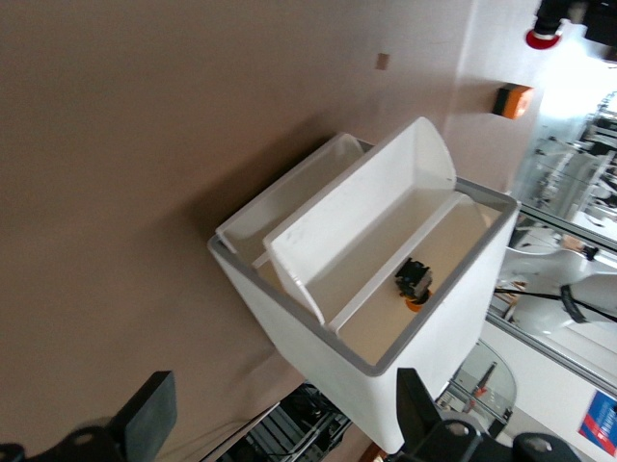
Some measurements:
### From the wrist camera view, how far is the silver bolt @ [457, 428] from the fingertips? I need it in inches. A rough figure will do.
3

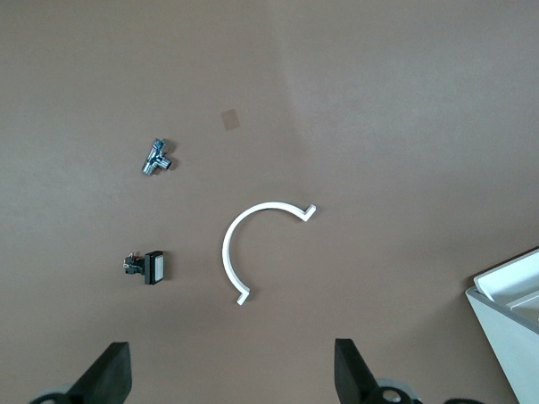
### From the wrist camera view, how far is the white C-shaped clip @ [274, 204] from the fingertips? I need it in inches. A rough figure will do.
15

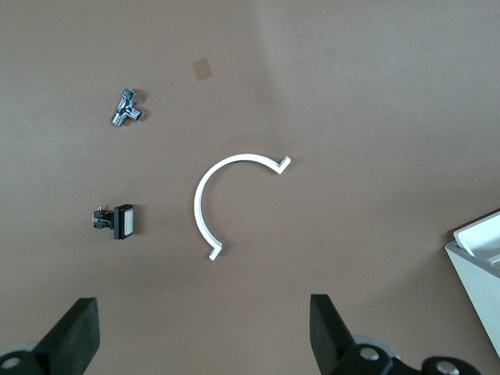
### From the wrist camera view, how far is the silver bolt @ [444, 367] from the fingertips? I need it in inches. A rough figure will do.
4

